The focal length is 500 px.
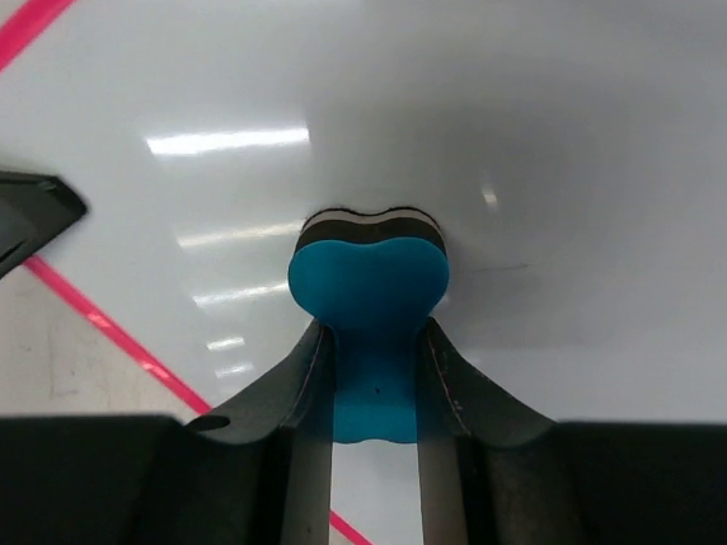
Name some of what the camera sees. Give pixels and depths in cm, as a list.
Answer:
- blue bone-shaped eraser (369,278): 11.9 cm

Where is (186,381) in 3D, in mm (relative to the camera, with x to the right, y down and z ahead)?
(-58, 36, 163)

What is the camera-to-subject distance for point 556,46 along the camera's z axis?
109mm

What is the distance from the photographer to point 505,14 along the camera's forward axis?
107 millimetres

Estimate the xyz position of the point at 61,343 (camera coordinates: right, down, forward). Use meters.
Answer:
(-0.111, 0.026, 0.185)

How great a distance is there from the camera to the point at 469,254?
135 mm

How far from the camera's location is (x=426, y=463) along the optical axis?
0.340 feet

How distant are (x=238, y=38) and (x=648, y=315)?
0.436ft

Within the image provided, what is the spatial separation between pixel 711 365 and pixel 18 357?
447 mm

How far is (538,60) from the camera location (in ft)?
0.362

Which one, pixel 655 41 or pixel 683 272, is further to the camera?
pixel 683 272

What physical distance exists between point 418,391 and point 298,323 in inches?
1.78

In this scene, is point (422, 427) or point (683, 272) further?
point (683, 272)

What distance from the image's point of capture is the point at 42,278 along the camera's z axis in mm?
147

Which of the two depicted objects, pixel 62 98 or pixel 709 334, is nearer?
pixel 62 98

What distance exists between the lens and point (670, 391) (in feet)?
0.508

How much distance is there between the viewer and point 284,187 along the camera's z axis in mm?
129

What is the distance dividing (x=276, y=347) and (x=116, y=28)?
9.3cm
